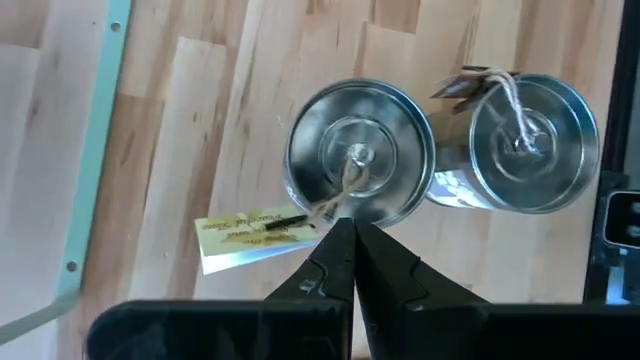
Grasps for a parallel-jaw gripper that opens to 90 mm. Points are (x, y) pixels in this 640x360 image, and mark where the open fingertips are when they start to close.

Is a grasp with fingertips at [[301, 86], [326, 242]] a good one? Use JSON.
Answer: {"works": true}

